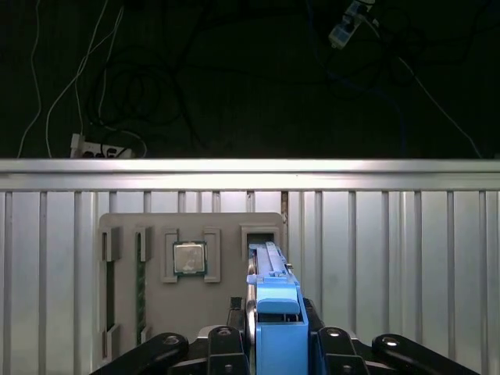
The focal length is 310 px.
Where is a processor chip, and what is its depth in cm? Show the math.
Position in the image: (190, 254)
Endpoints: (189, 241), (189, 274)
Apparent size = 274 - 241 = 33 px
True size ≈ 3.6 cm
Depth = focal length * true size / apparent size = 310 * 3.6 / 33 = 33.8 cm
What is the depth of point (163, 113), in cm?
119.0
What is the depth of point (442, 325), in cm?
36.6
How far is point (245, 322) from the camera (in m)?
0.132
